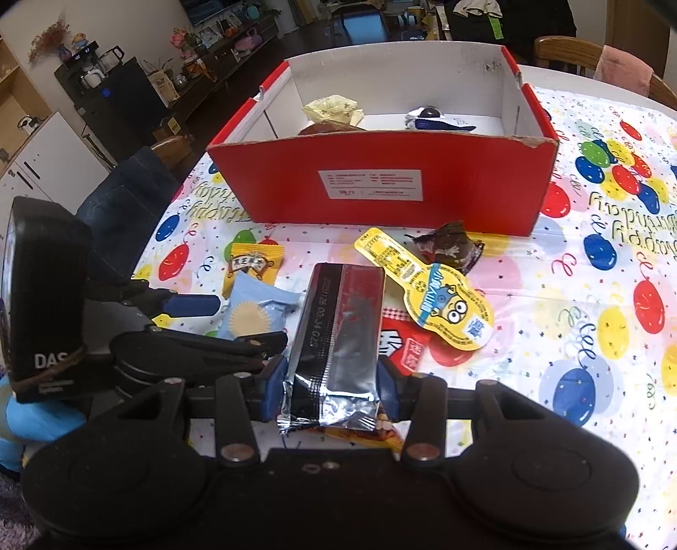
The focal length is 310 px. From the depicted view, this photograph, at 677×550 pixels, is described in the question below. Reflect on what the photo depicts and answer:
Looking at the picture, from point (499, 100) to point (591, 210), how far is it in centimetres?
18.1

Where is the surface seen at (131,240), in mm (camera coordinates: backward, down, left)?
(-507, -92, 381)

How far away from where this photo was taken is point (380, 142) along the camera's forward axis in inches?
7.76

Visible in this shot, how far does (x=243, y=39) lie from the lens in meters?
2.637

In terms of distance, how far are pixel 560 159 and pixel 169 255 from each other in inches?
19.03

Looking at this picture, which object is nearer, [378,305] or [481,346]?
[378,305]

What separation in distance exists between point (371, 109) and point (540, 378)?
1.240 feet

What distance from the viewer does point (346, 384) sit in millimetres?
133

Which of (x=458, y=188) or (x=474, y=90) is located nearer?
(x=458, y=188)

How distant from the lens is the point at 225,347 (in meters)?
0.164

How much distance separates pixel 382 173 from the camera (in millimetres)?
224

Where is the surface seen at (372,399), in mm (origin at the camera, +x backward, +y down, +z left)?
(-129, 47, -17)

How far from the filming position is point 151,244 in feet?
1.247

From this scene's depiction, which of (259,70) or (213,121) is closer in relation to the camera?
(213,121)

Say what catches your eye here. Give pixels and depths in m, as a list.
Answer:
- silver-and-black packet [339,322]: 0.157 m
- yellow cartoon-printed pouch [444,301]: 0.217 m
- red snack bag [402,351]: 0.202 m
- pale yellow packet [334,110]: 0.332 m
- dark brown wrapper [449,250]: 0.218 m
- red cardboard box [381,186]: 0.239 m

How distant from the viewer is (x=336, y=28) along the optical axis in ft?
9.075

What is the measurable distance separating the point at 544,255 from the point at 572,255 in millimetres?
30

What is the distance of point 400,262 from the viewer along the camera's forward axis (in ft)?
0.755
